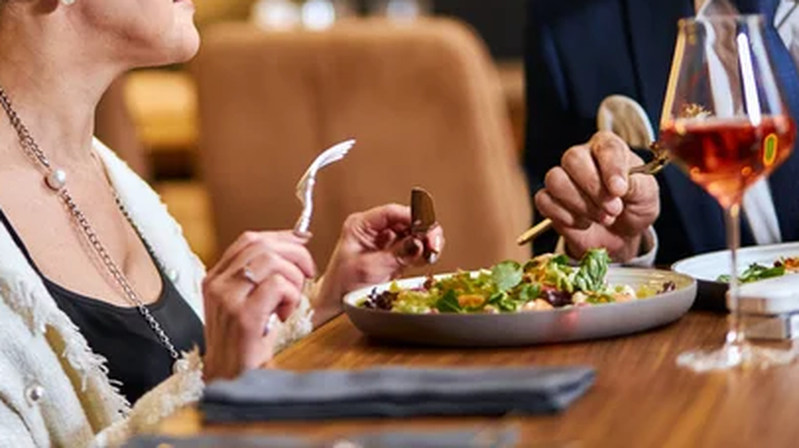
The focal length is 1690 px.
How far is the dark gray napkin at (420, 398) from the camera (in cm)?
108.3
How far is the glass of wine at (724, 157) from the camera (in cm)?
125.7
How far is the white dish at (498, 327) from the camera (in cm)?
133.9
